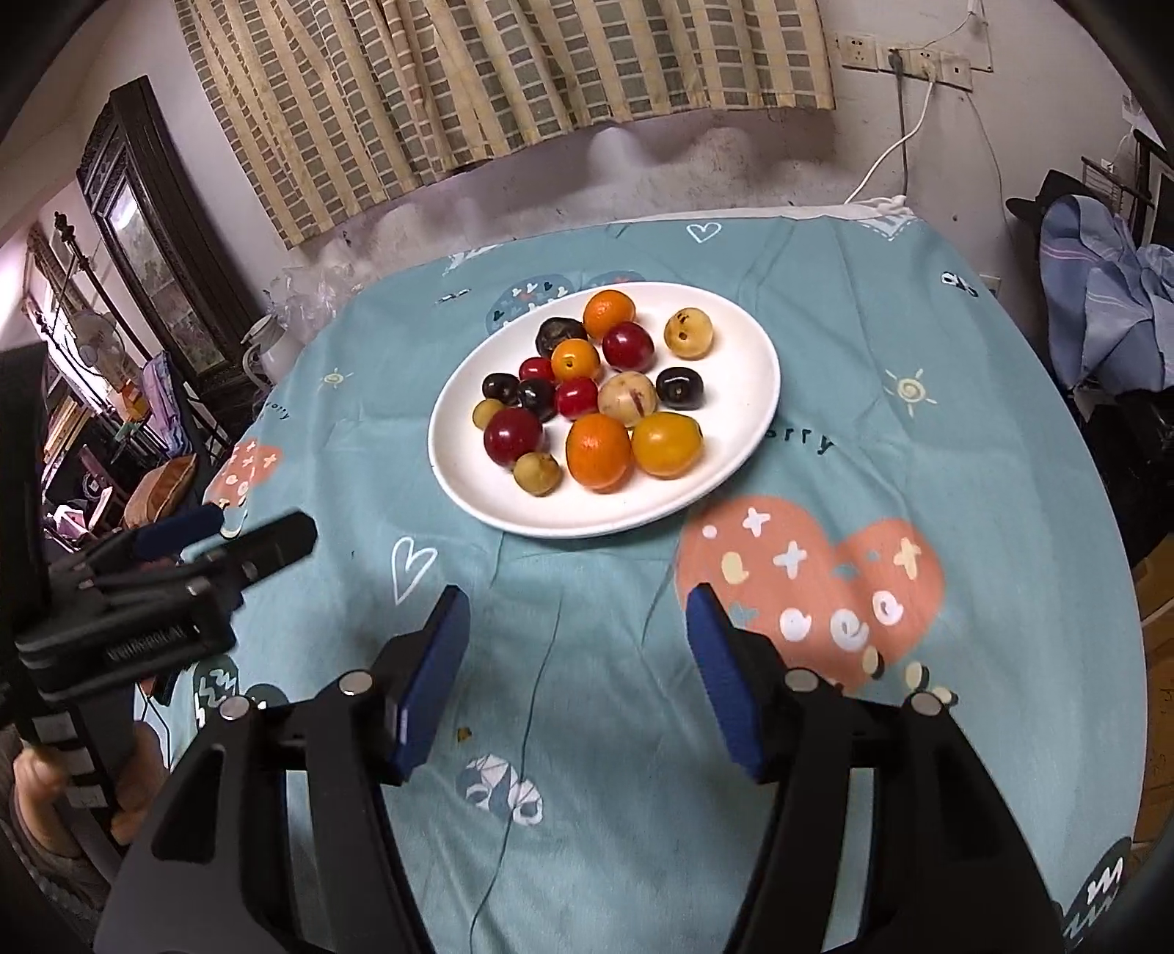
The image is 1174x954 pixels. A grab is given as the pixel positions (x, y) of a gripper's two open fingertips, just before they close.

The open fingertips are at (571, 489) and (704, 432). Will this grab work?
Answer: Yes

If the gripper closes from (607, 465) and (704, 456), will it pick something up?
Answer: No

